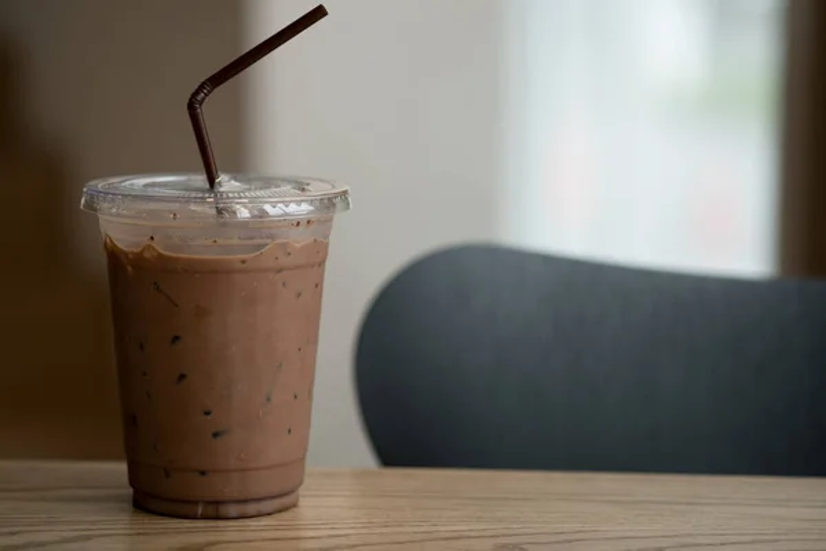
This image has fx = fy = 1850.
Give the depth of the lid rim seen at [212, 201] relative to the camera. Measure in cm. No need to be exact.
68
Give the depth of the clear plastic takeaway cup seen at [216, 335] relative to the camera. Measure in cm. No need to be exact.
69
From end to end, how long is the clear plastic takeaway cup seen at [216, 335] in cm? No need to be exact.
13
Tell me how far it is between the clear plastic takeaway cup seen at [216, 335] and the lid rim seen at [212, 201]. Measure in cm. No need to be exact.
5
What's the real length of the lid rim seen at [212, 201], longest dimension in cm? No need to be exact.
10
